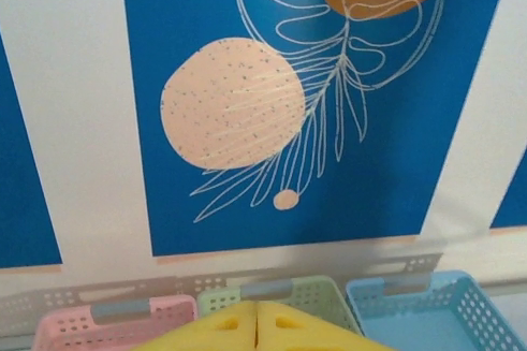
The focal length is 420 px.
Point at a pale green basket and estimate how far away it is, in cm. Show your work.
Location: (316, 295)
Edge pixels: (206, 289), (347, 305)
Apparent span = √((347 − 206)² + (305 − 289)²) = 142 px
Physical span ≈ 20.5 cm
Distance from the camera = focal length × physical span / apparent span = 420 × 20.5 / 142 = 60.6 cm
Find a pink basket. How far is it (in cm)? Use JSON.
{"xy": [72, 342], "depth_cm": 59.4}
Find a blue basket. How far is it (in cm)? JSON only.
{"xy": [449, 326], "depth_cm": 66.9}
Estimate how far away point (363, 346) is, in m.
0.070
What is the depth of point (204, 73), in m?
0.471
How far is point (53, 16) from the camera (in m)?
0.414
